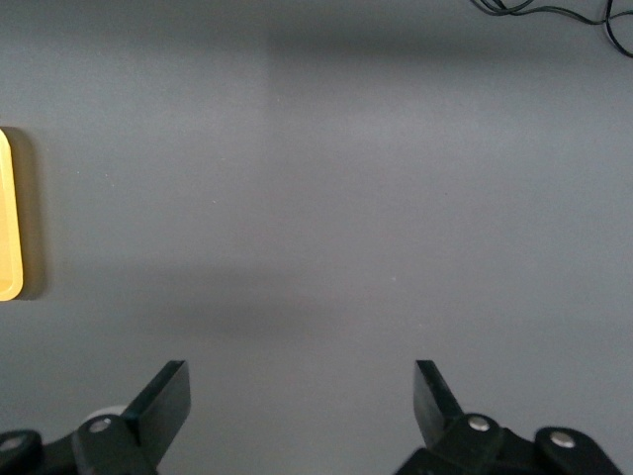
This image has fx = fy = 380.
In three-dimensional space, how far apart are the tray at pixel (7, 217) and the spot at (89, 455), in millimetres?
Approximately 618 mm.
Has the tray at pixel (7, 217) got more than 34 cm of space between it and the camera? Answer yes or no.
Yes.
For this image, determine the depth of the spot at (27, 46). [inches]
Approximately 21.1 in.
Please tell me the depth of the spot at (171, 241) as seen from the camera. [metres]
Approximately 0.580 m.
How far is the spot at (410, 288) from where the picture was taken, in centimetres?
Approximately 58.1 cm.
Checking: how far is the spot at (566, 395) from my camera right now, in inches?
Approximately 23.8 in.
